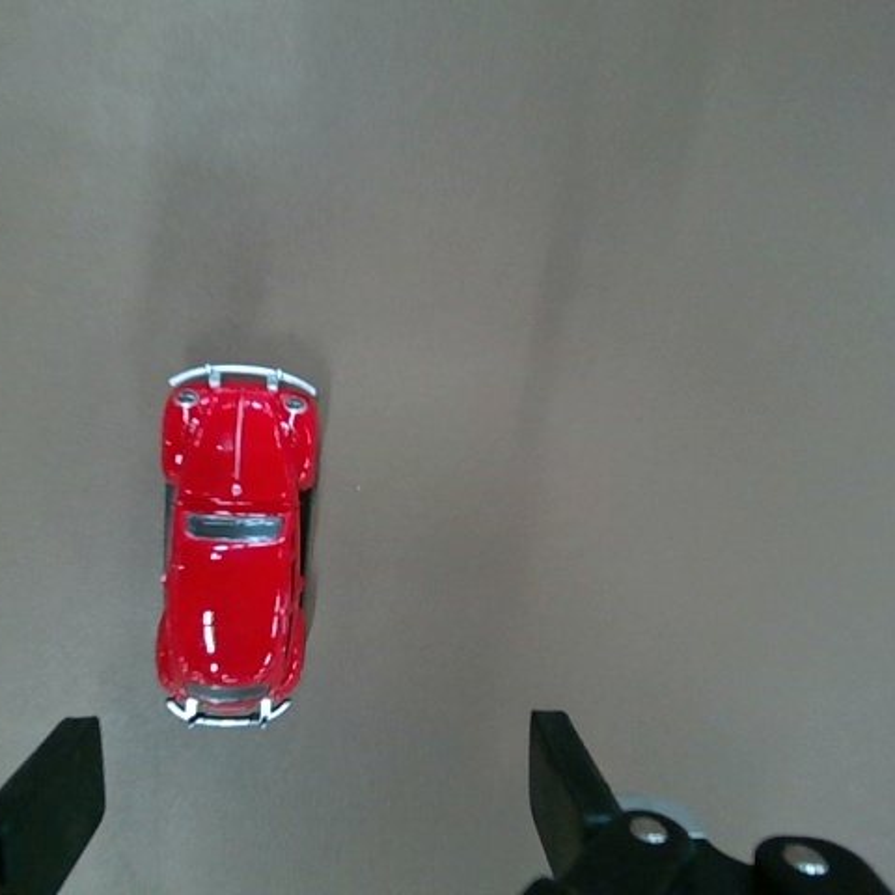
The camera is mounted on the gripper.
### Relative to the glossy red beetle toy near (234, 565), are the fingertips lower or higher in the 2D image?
lower

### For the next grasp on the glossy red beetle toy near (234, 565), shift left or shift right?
left

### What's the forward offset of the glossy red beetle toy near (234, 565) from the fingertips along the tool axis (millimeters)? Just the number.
42

